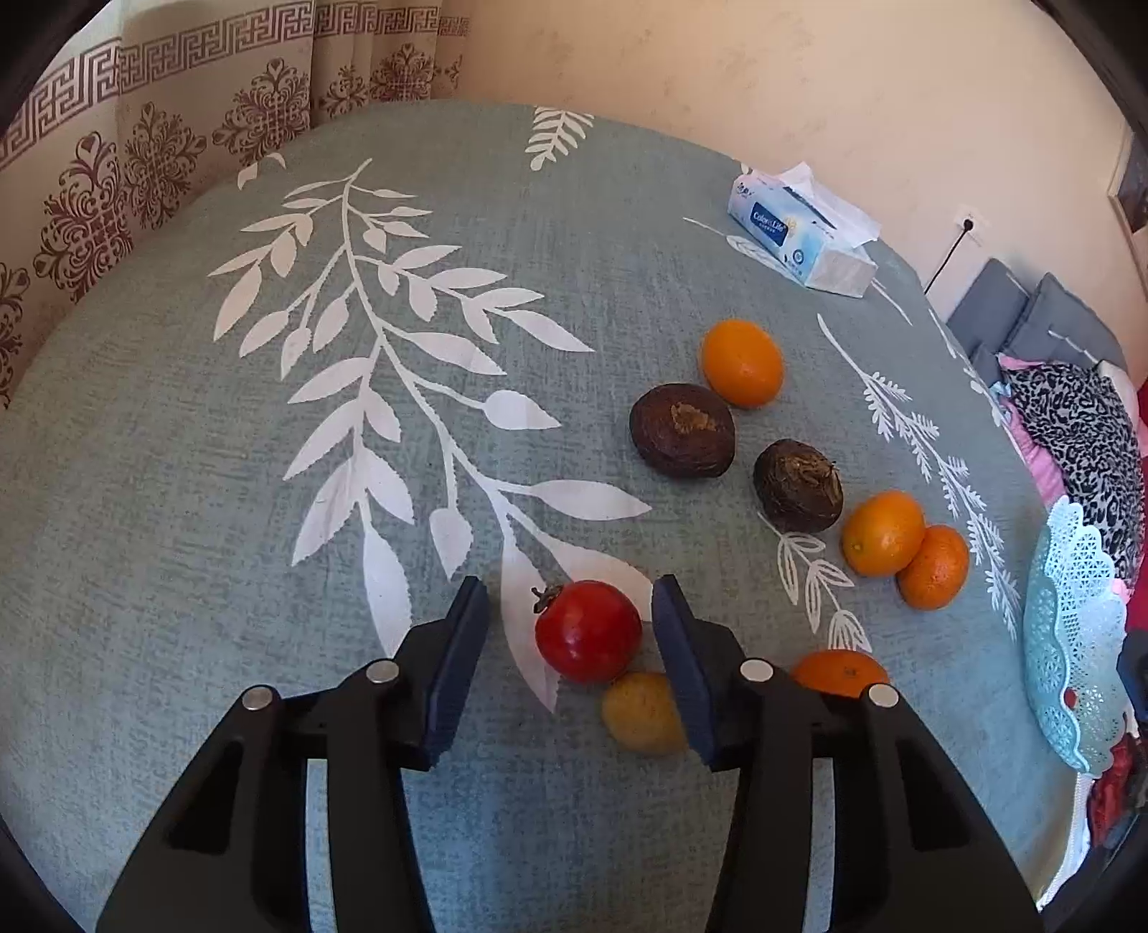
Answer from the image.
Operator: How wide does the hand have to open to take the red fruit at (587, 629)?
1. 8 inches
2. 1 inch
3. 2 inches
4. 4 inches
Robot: 2.
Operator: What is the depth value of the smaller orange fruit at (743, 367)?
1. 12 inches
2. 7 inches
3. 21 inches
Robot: 2.
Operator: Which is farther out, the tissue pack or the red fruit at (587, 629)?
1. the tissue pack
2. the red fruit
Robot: 1.
